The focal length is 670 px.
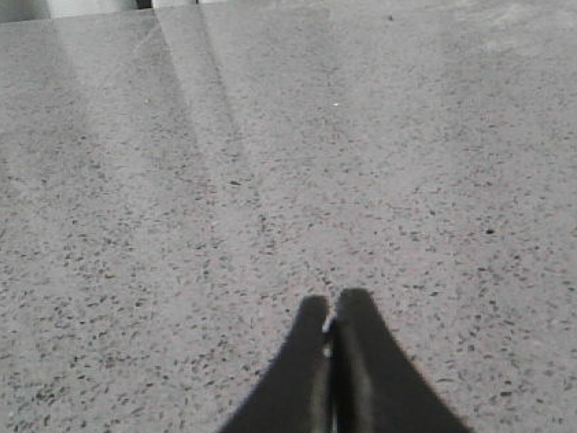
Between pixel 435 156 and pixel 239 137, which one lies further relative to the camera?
pixel 239 137

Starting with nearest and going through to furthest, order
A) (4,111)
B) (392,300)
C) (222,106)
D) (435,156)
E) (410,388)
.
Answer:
(410,388)
(392,300)
(435,156)
(222,106)
(4,111)

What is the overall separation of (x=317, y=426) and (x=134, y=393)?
162 millimetres

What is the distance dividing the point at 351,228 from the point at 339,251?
0.055 feet

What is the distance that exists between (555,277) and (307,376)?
0.180 metres

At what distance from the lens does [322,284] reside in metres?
0.258

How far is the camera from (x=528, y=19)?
0.476 metres

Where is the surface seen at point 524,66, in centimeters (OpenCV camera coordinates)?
(14.6, -9.3, 40.6)

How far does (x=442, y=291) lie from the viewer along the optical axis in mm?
244

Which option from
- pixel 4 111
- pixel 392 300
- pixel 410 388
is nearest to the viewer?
pixel 410 388

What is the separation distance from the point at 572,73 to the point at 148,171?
0.250 m

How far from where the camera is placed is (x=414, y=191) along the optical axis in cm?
30.2

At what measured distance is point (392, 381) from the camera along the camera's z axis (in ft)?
0.277

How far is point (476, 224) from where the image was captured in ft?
0.901

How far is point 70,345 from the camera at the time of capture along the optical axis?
0.251 metres

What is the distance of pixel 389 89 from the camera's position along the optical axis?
404mm

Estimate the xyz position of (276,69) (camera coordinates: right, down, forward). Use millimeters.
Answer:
(-9, -102, 462)

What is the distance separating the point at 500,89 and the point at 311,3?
0.258 metres

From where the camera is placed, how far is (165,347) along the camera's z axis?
242 millimetres

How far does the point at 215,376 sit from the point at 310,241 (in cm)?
7.6

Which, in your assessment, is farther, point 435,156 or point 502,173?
point 435,156

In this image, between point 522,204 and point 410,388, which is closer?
point 410,388

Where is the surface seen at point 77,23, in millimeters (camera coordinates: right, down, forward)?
(-194, -178, 628)
